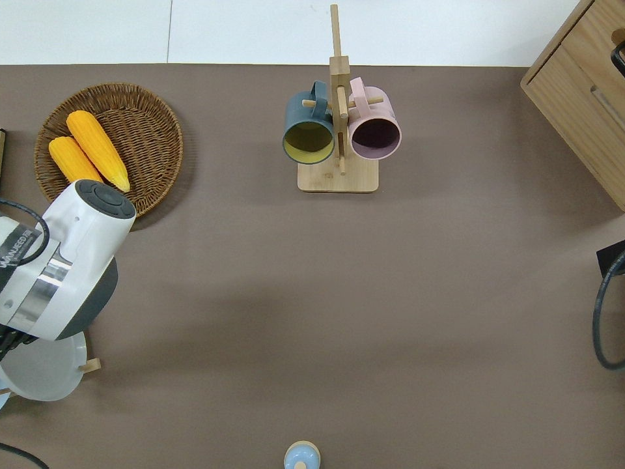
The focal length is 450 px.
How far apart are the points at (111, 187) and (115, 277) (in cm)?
10.7
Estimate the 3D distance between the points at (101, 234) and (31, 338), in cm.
29.8
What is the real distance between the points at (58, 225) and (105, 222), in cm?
5.1
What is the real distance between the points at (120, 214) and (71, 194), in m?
0.052
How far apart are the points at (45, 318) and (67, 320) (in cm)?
1.9
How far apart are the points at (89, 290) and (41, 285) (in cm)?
4.1
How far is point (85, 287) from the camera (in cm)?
46.0
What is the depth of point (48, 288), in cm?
43.8
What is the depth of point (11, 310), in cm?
42.9
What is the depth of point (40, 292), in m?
0.435
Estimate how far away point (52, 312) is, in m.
0.442
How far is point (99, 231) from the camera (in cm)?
48.7
